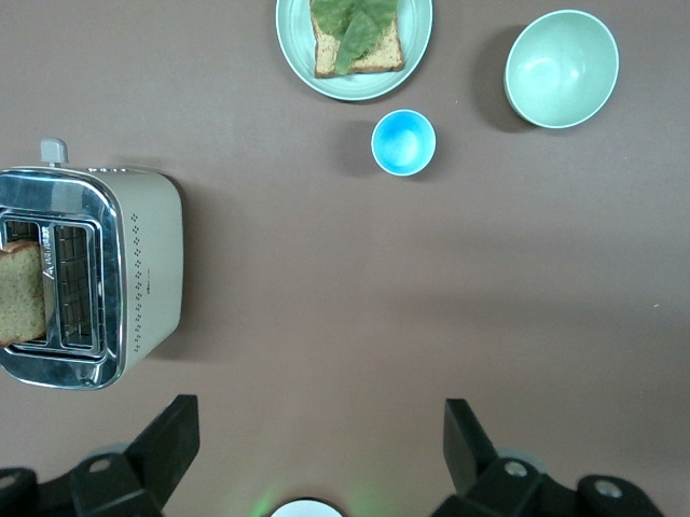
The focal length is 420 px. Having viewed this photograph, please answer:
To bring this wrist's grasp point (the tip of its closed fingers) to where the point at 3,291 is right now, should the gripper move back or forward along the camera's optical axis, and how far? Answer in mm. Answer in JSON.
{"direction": "forward", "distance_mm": 254}

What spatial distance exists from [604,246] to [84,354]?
2.277 ft

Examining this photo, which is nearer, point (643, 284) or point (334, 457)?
point (643, 284)

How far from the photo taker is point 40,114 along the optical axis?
0.584 metres

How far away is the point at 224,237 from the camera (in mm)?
616

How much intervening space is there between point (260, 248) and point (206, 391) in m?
0.255

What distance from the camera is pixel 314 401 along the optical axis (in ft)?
2.195

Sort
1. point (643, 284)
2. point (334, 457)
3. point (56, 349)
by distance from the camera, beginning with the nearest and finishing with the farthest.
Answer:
point (56, 349)
point (643, 284)
point (334, 457)

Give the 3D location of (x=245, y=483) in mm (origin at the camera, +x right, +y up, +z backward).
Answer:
(-175, -375, -706)

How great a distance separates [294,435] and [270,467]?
77mm

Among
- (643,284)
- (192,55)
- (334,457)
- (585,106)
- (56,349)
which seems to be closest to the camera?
(56,349)

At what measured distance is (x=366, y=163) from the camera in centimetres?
58.7

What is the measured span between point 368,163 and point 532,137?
0.748 ft

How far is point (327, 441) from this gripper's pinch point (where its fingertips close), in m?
0.569

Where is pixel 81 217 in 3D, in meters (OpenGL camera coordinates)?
(-0.277, 0.048, -0.429)

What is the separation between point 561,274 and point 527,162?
17.2cm

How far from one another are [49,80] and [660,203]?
87.2 centimetres

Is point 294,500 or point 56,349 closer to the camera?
point 56,349

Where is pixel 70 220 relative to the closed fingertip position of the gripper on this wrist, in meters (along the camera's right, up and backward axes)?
(-0.278, 0.107, -0.265)

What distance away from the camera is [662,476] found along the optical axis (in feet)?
2.227

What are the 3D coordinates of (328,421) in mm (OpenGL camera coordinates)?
(-33, -257, -676)

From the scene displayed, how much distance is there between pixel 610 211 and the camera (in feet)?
1.935

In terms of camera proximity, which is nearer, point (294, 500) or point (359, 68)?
point (359, 68)

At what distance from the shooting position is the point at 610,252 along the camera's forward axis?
60.2cm

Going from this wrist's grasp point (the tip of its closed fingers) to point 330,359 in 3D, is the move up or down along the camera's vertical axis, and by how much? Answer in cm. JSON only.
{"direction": "down", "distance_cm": 8.8}

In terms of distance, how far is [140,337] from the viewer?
1.657 ft

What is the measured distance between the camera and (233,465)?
0.699 meters
